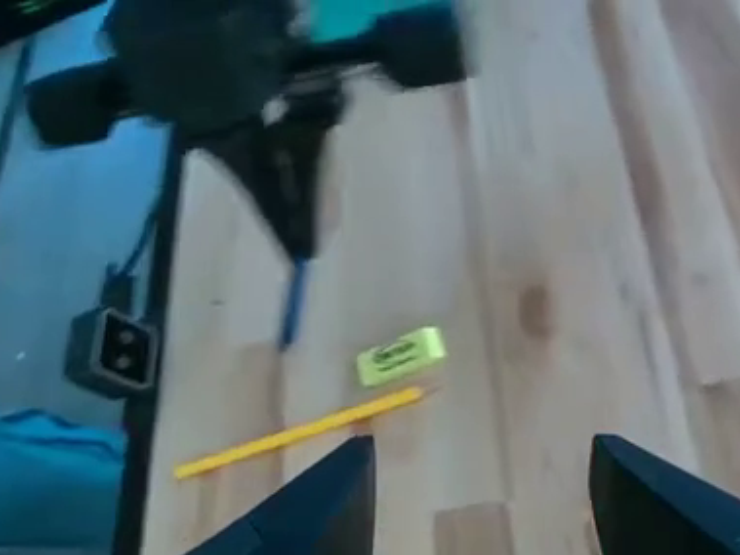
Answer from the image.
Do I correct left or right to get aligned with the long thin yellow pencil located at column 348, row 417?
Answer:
Left.
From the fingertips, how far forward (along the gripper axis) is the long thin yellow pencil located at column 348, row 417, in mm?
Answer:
Approximately 227 mm.
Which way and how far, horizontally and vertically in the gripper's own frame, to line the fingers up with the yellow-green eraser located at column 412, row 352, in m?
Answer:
Left 0.02 m, then down 0.07 m.
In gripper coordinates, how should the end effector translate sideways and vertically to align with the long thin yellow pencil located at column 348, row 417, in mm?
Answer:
Left 58 mm, then down 104 mm.
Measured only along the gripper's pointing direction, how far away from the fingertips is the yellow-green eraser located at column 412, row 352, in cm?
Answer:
Approximately 24 cm.
